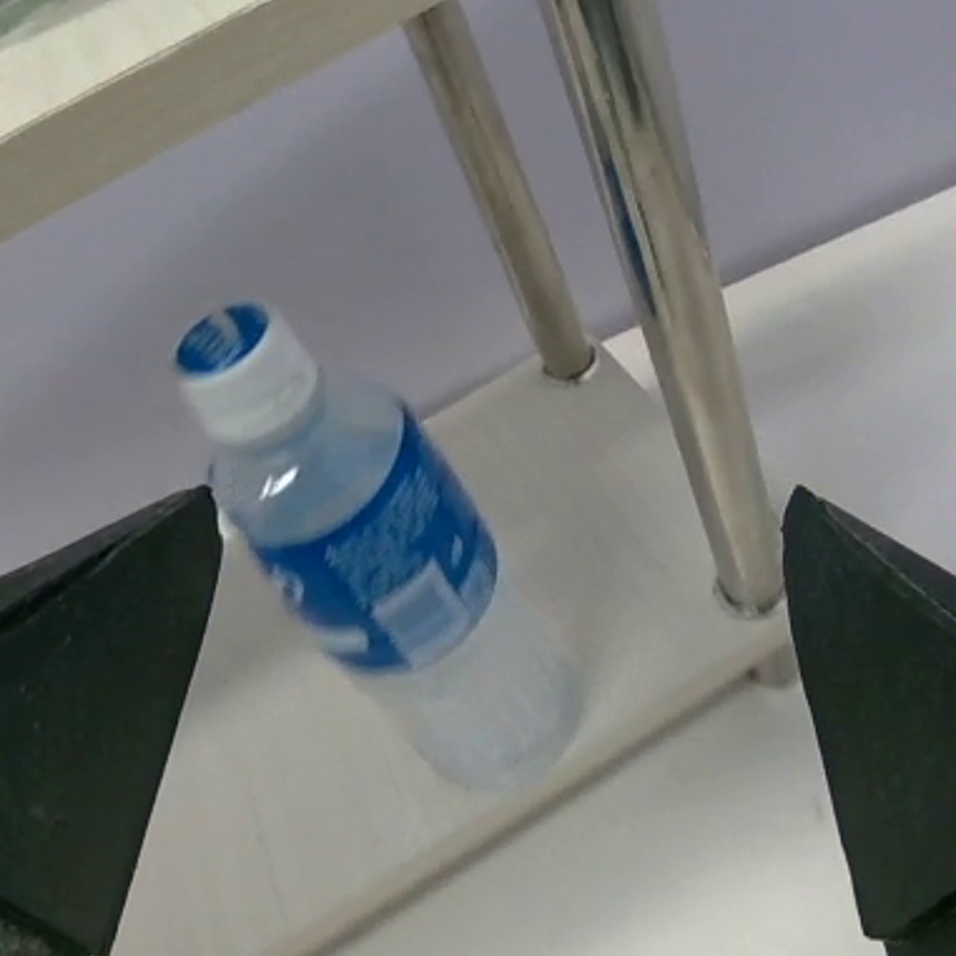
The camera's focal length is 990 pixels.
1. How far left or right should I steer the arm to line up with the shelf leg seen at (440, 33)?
2.9 cm left to line up with the shelf leg seen at (440, 33).
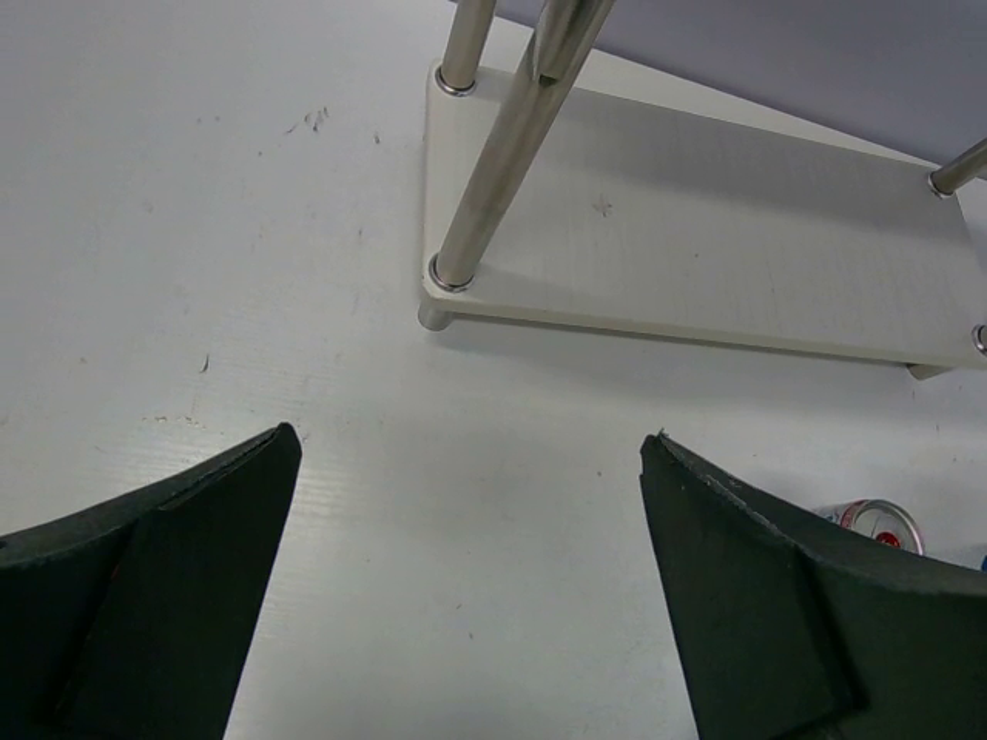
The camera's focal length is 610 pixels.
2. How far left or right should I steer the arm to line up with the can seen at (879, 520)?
22.0 cm right to line up with the can seen at (879, 520).
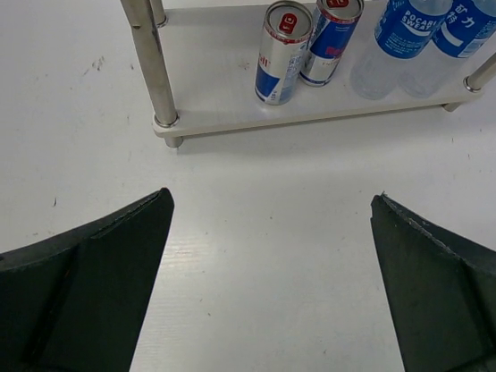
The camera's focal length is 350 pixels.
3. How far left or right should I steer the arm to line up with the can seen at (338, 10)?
6.0 cm right to line up with the can seen at (338, 10).
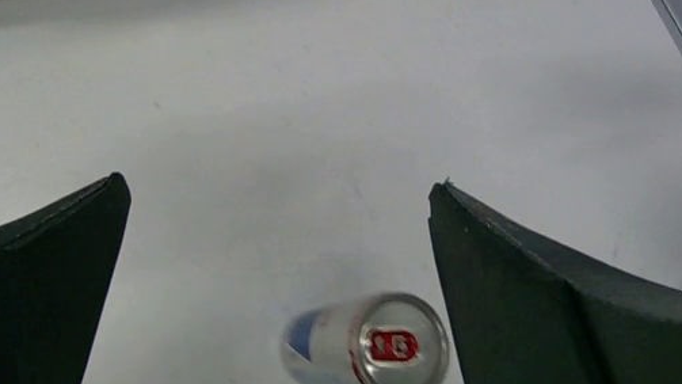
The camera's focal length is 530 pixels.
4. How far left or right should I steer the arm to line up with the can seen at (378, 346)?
4.5 cm right to line up with the can seen at (378, 346).
